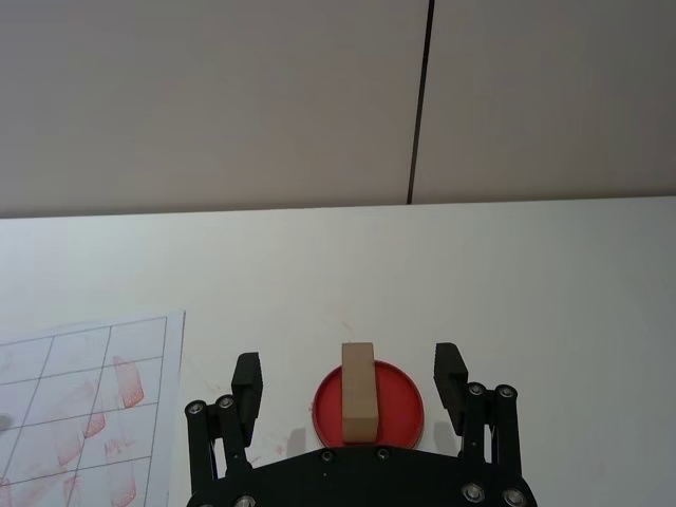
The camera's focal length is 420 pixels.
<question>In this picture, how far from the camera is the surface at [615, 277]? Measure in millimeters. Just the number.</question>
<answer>321</answer>
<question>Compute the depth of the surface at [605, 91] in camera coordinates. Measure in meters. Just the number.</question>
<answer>0.314</answer>
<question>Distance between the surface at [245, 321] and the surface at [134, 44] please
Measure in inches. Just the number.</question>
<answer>8.3</answer>
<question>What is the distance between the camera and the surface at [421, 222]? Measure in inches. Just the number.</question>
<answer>14.2</answer>
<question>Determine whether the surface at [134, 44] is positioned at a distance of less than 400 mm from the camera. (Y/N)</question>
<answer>Y</answer>
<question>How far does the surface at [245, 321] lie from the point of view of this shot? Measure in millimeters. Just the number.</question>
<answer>298</answer>
